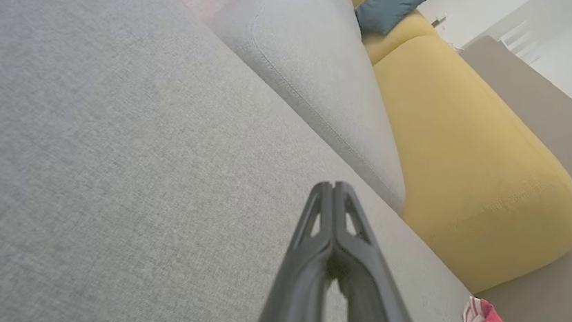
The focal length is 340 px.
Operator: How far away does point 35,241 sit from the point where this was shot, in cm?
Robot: 15.8 centimetres
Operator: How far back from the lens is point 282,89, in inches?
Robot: 24.1 inches
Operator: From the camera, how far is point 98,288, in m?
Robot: 0.166 metres
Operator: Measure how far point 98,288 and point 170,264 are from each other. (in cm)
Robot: 3.8 centimetres
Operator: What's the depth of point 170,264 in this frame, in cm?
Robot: 19.6 centimetres
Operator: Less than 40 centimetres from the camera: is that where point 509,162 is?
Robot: No
